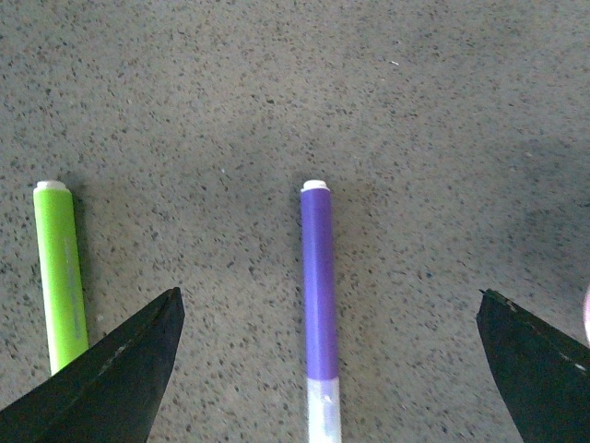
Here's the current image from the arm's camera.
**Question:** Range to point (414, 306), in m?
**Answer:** Around 0.194 metres.

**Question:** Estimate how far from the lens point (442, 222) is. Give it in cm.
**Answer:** Around 20.7 centimetres.

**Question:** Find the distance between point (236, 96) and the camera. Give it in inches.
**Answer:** Around 8.1 inches.

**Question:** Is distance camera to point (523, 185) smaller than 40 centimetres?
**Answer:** Yes.

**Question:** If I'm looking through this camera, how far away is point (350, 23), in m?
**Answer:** Around 0.228 metres.

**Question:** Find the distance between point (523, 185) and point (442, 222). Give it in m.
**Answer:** Around 0.060 metres.

